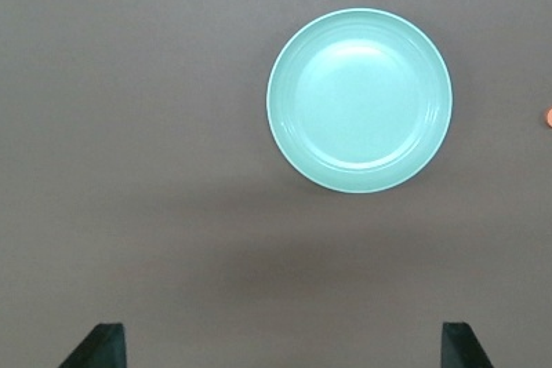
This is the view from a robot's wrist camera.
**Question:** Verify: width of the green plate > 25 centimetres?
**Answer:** No

